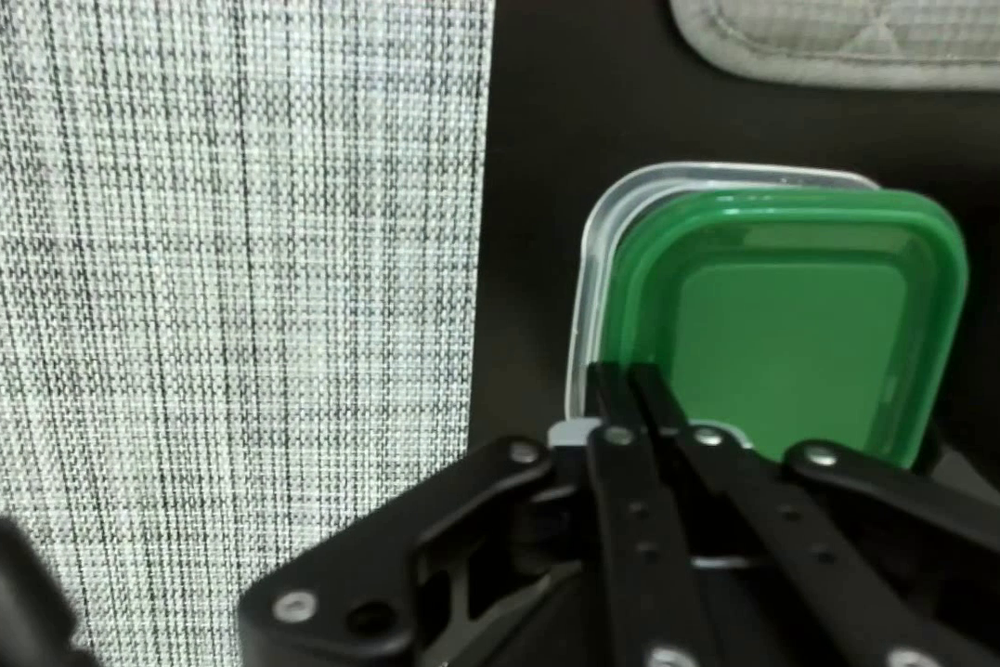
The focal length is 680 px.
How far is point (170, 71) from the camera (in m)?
0.177
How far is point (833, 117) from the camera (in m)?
0.195
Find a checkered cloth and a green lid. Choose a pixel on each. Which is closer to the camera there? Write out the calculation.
Checkered cloth: pixel (192, 177), depth: about 18.6 cm
Green lid: pixel (786, 291), depth: about 15.6 cm
Depths: 15.6 < 18.6
Closer: green lid
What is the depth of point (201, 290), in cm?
19.7
